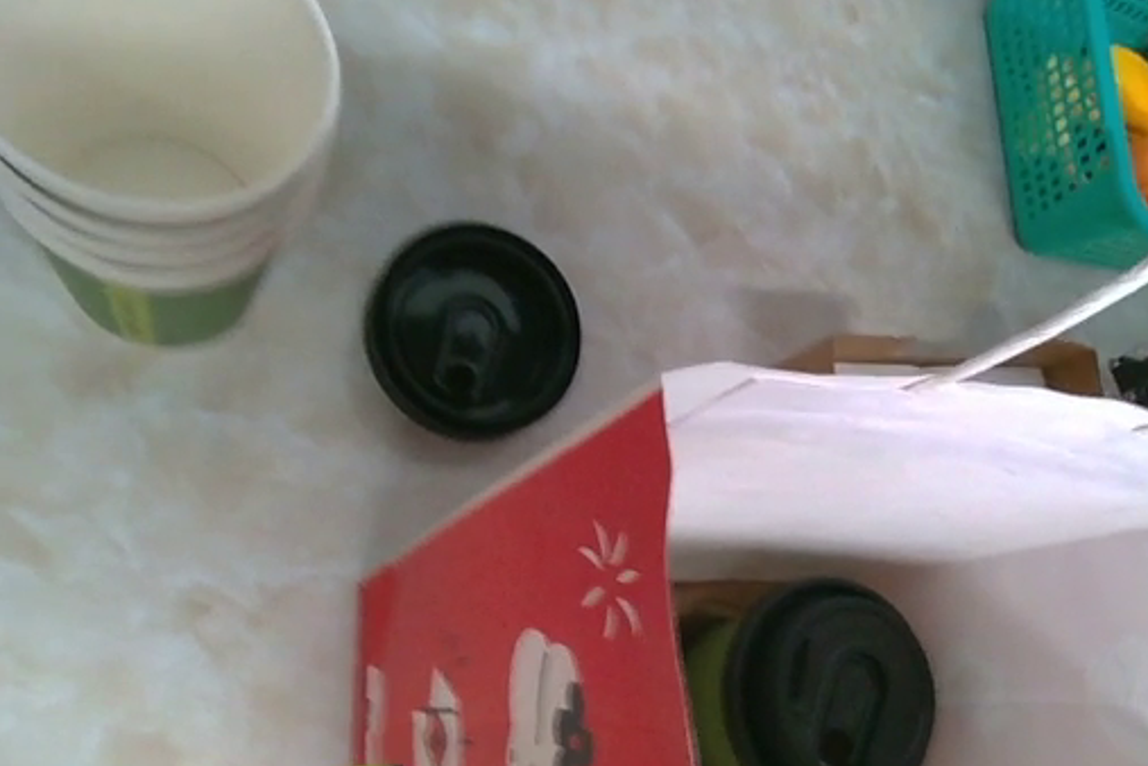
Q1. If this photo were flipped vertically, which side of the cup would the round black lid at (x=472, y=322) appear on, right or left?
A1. Right.

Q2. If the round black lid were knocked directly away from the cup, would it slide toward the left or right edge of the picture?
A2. Right.

